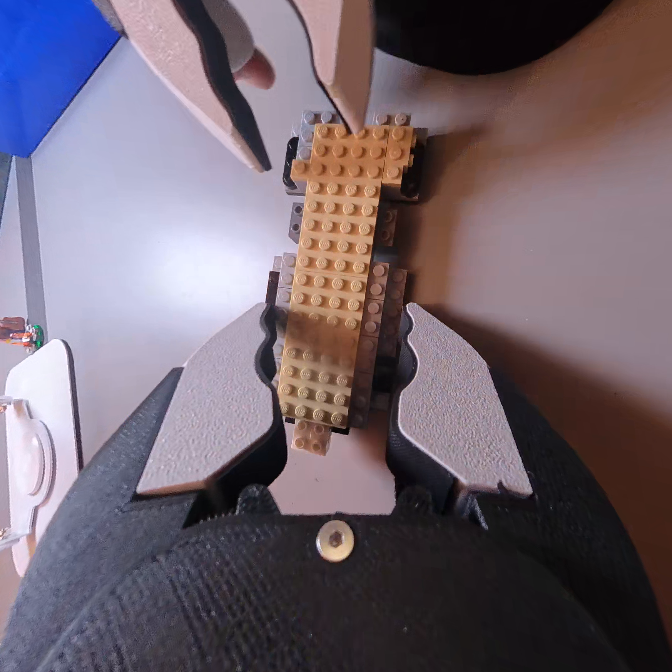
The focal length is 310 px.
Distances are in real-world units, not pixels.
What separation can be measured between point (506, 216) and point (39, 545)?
0.17 m

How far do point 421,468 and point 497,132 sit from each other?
140mm

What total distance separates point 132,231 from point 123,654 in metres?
0.30

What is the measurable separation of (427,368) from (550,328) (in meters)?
0.06

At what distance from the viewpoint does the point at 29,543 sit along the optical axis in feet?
1.08

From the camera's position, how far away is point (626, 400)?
10.8 centimetres

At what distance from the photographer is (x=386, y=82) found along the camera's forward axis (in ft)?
0.51

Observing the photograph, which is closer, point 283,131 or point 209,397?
point 209,397

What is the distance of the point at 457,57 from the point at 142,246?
0.823ft

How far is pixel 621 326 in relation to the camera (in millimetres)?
109

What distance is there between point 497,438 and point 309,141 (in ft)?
0.46

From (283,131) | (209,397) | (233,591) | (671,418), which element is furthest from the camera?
(283,131)

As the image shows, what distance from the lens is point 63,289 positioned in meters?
0.32

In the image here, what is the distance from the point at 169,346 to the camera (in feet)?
0.77

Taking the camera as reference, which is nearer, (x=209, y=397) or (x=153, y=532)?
(x=153, y=532)

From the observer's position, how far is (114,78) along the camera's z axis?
28.8 cm

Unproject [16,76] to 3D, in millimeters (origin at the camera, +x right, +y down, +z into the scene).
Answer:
(-306, -249, 292)

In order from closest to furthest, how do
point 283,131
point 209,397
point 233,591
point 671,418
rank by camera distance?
point 233,591
point 209,397
point 671,418
point 283,131

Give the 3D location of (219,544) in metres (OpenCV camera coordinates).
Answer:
(-0.018, 0.033, 0.050)

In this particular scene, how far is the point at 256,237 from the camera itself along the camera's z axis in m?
0.20

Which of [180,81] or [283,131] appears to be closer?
[180,81]

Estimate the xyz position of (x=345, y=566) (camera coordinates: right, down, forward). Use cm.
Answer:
(0.1, 3.5, 4.8)

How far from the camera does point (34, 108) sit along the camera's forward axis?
0.33m
